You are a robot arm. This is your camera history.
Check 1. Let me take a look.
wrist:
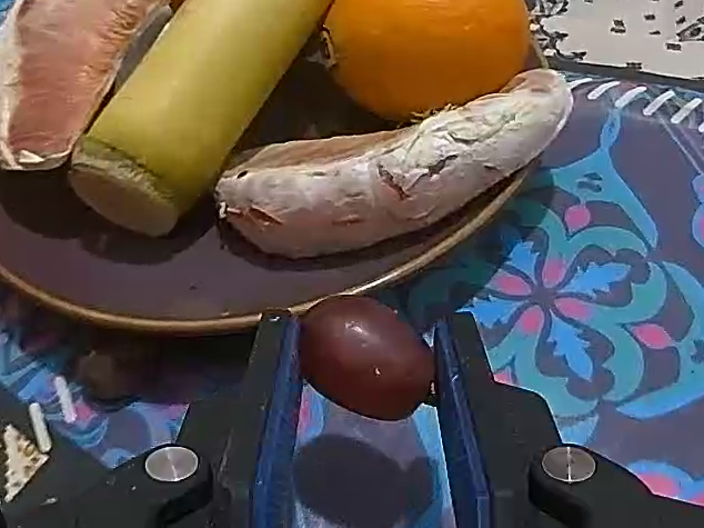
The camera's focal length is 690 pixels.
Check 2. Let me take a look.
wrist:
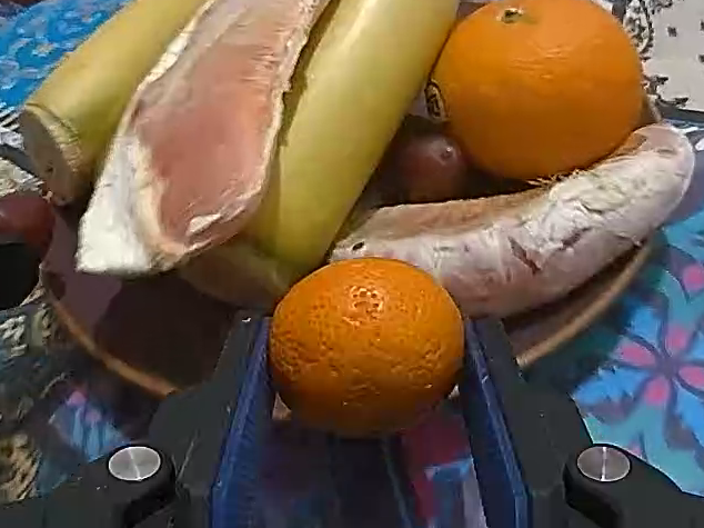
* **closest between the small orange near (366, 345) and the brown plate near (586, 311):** the small orange
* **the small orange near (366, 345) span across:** 3 cm
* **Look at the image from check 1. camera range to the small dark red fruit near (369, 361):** 11 cm
